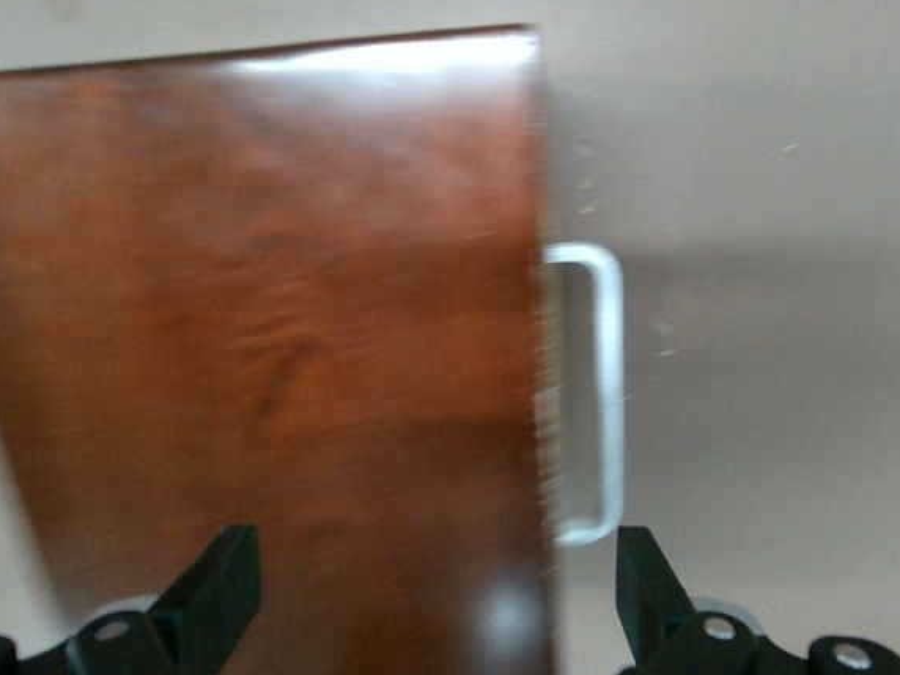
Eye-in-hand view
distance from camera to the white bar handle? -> Approximately 44.2 cm.
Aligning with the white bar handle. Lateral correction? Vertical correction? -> 9.6 cm to the right; 8.2 cm up.
